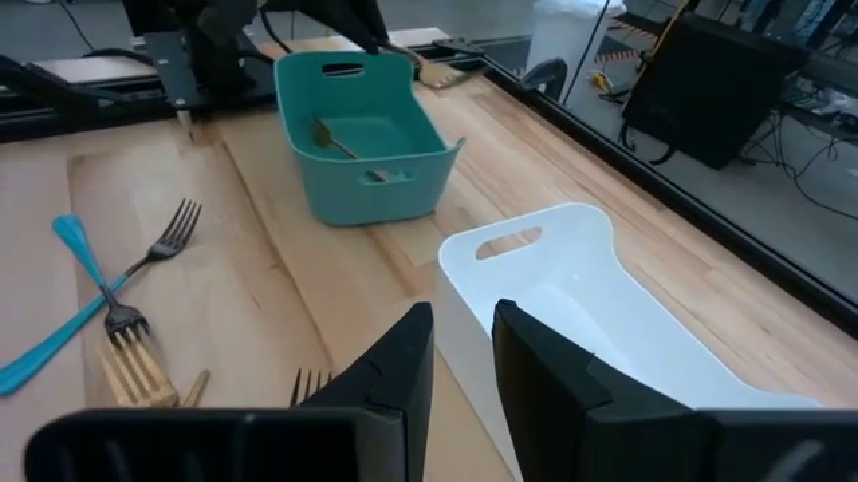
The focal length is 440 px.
Question: How much farther forward along the gripper's pointing direction is the white bin seen at (590, 308) than the fingertips?
1) 8.0 inches
2) 16.5 inches
Answer: 1

Question: is the dark fork seen at (154, 252) left of the jaws
1) No
2) Yes
Answer: 2

Question: Relative to the gripper, is the white bin seen at (590, 308) on the left?
1) No
2) Yes
Answer: 1

Question: What advance is still needed to bring the fingertips level with the dark fork seen at (154, 252)?
1) 15.7 inches
2) 8.4 inches
Answer: 2

